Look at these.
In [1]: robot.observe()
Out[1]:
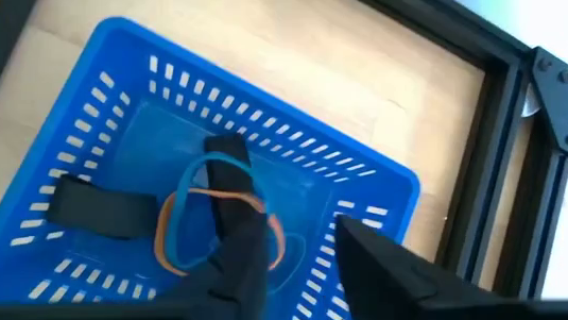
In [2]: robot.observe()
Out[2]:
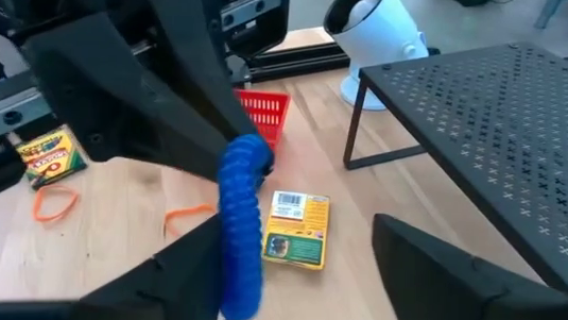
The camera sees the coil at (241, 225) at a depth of 3.7 inches.
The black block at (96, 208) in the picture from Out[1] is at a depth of 5.3 inches.
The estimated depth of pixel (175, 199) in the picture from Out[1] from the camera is 7.0 inches.
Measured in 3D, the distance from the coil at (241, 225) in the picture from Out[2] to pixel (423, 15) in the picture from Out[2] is 133.3 inches.
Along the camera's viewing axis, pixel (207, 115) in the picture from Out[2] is 4.9 inches out.
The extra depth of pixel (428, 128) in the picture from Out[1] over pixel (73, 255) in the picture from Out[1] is 3.1 inches.
